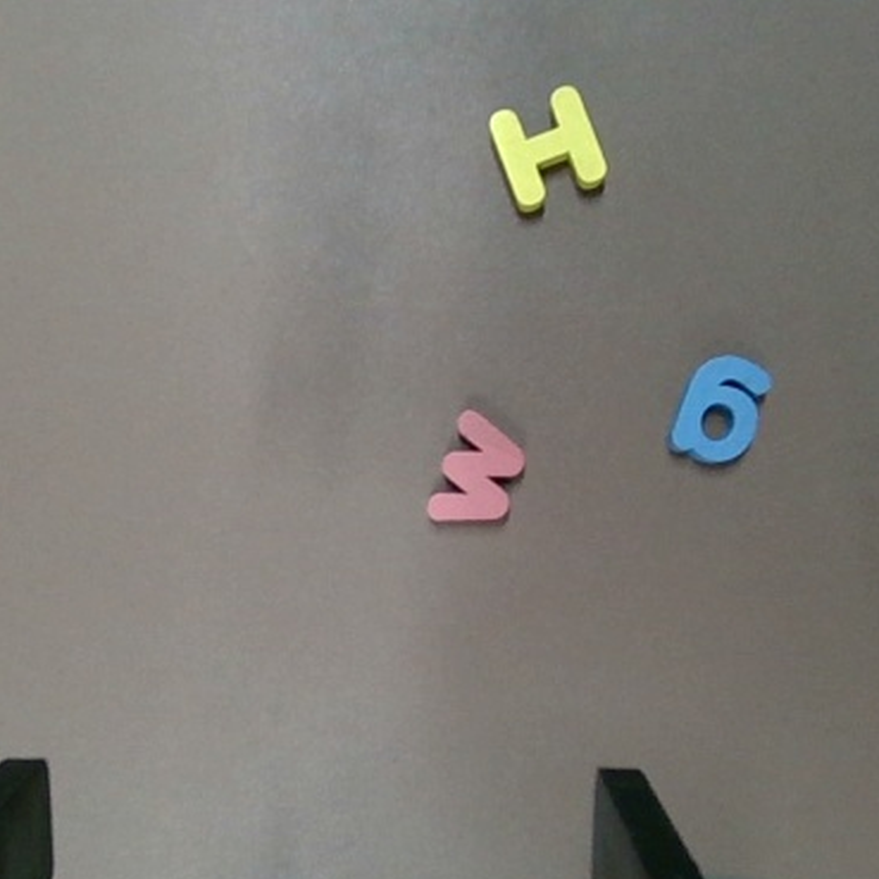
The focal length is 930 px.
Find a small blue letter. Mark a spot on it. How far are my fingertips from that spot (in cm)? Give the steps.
Where the fingertips would meet: at (323, 814), depth ~ 16.4 cm
Small blue letter: at (732, 384), depth ~ 28.6 cm
Ahead = object depth - fingertip depth = 28.6 - 16.4 = 12.2 cm
Right of the fingertips ~ 11.9 cm
Down from the fingertips ~ -8.7 cm
Distance = sqrt(ahead**2 + right**2 + down**2) = sqrt(12.2**2 + 11.9**2 + (-8.7)**2) = 19.1 cm
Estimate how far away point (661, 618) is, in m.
0.291
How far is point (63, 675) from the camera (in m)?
0.304
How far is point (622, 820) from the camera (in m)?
0.131
